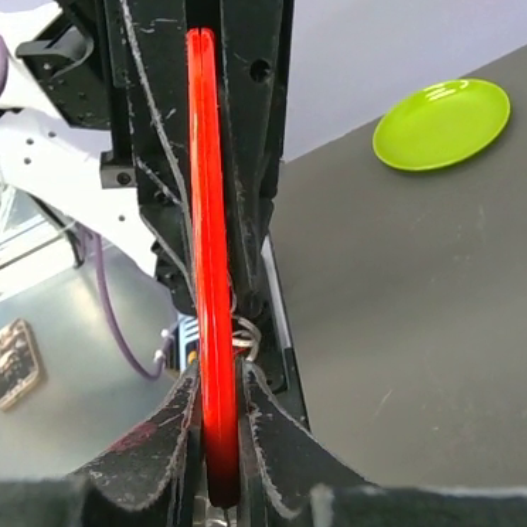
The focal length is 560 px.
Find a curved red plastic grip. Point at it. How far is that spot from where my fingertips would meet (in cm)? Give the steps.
Where the fingertips would meet: pixel (224, 372), depth ≈ 14.9 cm
Curved red plastic grip: pixel (207, 206), depth ≈ 11.9 cm
Forward = object depth - fingertip depth = 11.9 - 14.9 = -3.0 cm
Right of the fingertips ≈ -0.3 cm
Down from the fingertips ≈ -3.9 cm
Total distance = √(forward² + right² + down²) = √((-3.0)² + (-0.3)² + (-3.9)²) = 4.9 cm
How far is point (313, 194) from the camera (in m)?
0.691
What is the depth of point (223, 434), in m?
0.108
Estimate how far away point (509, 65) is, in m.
0.663
